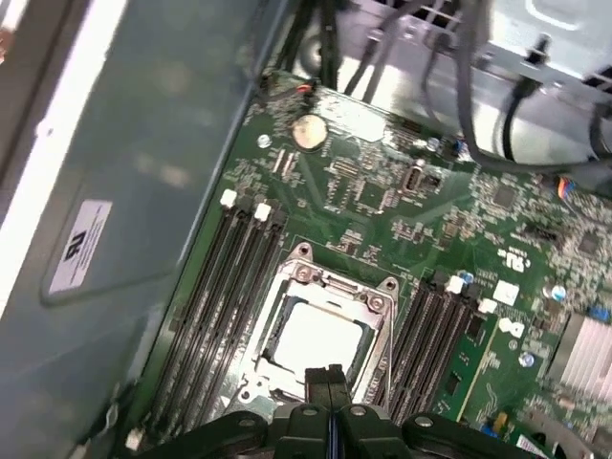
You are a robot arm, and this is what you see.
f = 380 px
depth from camera for the surface at x=195, y=37
Report lengths in centimeters. No need to be exact.
=> 14
depth from camera for the grey cpu cover at pixel x=330, y=285
Report lengths in centimeters. No need to be exact.
=> 22
depth from camera for the surface at x=101, y=175
Report lengths in centimeters. No need to be exact.
=> 11
